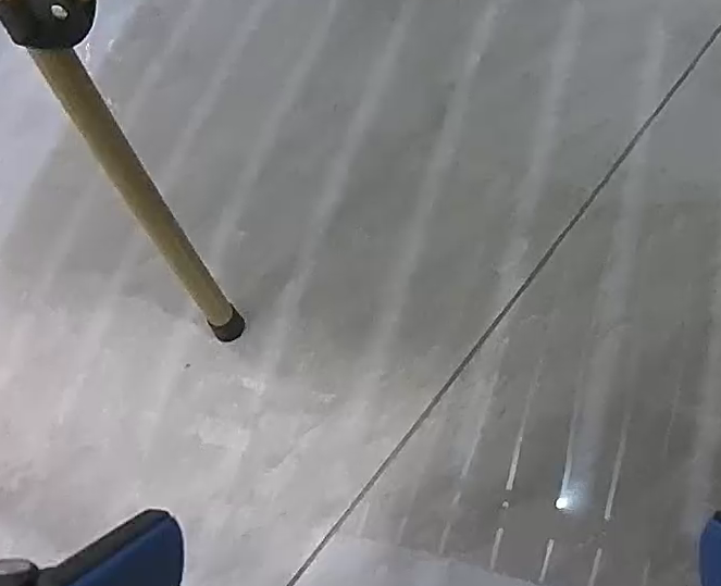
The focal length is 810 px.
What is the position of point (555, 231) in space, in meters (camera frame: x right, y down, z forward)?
(0.137, -0.044, 0.564)

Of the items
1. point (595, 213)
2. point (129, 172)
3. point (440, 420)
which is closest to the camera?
point (129, 172)

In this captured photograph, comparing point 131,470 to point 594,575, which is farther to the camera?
point 131,470

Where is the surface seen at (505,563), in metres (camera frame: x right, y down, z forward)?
(0.085, 0.162, 0.463)

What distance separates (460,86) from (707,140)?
203 millimetres

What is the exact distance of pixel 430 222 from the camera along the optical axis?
0.590m

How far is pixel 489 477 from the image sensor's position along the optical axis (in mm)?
490

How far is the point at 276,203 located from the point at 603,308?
0.260 meters

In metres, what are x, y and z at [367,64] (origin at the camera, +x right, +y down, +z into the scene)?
(0.003, -0.196, 0.680)

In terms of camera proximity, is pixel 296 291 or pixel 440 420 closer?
pixel 440 420

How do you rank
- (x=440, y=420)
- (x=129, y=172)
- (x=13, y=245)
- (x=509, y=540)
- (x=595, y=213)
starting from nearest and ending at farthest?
1. (x=129, y=172)
2. (x=509, y=540)
3. (x=440, y=420)
4. (x=595, y=213)
5. (x=13, y=245)

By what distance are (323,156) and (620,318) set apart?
0.266m

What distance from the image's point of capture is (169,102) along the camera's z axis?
0.711 m

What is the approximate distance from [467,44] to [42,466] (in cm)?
48.2

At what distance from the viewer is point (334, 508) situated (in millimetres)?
503

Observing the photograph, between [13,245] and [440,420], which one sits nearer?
[440,420]

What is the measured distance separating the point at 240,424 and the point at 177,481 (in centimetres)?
5.9

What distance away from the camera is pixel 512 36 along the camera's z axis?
2.179 feet

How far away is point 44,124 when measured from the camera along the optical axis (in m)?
0.738

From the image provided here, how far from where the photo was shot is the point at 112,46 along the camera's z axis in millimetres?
771

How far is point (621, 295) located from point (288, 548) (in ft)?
0.907

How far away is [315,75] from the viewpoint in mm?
686

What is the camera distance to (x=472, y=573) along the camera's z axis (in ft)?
1.524
